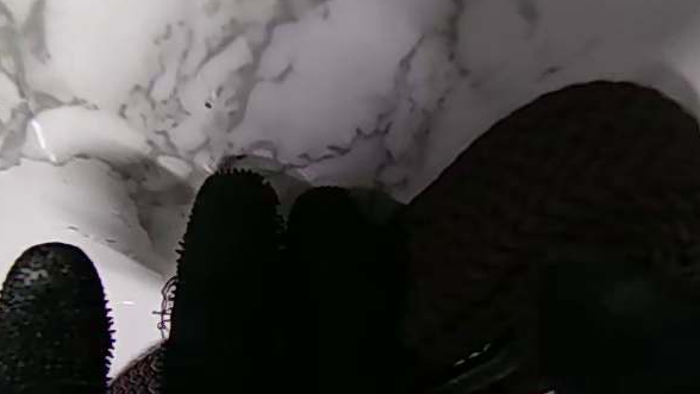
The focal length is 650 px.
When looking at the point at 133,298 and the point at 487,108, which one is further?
the point at 133,298

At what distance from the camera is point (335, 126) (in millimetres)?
129

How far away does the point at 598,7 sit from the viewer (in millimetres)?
114

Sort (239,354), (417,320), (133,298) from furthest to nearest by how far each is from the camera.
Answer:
(133,298)
(417,320)
(239,354)

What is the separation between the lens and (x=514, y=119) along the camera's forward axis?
12.3cm

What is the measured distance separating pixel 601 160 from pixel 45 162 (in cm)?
10.6

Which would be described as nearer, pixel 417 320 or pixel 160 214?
pixel 417 320

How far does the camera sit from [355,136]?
130 millimetres

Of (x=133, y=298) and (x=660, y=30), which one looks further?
(x=133, y=298)

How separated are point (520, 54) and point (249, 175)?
0.180 ft

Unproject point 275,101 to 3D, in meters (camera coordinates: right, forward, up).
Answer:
(-0.014, 0.125, 0.018)

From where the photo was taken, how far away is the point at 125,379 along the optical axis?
17.1cm

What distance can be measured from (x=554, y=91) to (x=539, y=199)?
0.022 meters

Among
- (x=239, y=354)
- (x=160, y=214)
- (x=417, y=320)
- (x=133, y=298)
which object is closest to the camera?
(x=239, y=354)

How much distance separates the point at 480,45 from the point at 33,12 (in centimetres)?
7.7

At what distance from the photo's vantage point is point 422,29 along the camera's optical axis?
0.379ft

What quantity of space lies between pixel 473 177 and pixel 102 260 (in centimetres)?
9.0

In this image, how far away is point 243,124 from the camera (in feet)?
0.419

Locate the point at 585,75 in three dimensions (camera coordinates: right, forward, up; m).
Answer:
(0.043, 0.120, 0.022)

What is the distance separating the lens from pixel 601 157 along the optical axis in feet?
0.358

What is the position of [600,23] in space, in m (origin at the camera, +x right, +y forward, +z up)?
(0.044, 0.116, 0.030)

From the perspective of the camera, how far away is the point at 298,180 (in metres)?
0.138

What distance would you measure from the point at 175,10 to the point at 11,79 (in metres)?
0.035
